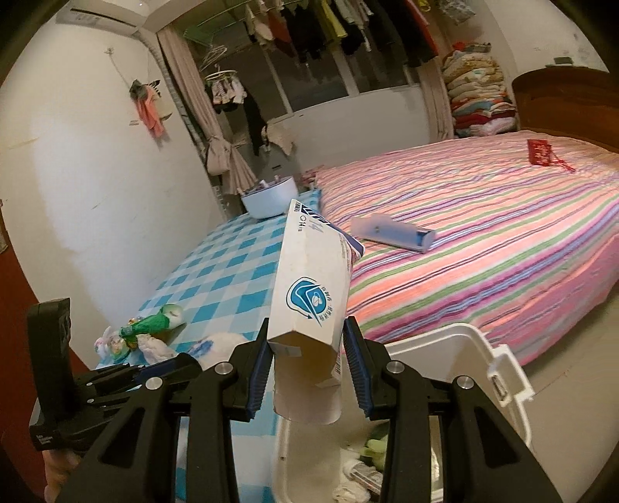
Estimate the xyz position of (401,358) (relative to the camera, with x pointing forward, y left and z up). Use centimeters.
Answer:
(22.8, -10.0, -10.3)

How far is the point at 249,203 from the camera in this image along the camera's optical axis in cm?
87.0

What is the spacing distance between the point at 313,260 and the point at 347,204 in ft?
2.04

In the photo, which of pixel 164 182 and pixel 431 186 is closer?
pixel 431 186

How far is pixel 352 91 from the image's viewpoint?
2.21m

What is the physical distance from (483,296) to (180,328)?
1.803 feet

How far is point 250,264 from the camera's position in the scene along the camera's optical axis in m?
0.57

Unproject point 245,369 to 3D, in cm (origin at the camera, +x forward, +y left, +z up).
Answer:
(7.8, 2.3, -3.9)

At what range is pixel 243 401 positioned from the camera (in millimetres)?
65

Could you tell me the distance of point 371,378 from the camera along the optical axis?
0.07 meters

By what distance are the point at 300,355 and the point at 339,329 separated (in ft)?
0.07

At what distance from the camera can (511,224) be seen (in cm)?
31.6

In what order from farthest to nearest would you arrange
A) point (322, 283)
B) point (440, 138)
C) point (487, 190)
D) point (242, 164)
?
point (440, 138) → point (242, 164) → point (487, 190) → point (322, 283)

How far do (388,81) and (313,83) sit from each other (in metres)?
0.90

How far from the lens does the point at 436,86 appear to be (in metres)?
1.83

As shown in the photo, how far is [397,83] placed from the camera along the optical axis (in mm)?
2096

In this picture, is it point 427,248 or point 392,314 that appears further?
point 427,248

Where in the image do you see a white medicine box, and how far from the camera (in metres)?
(309, 306), 0.107 metres

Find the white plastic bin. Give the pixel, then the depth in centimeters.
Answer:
(475,344), 19.2 centimeters
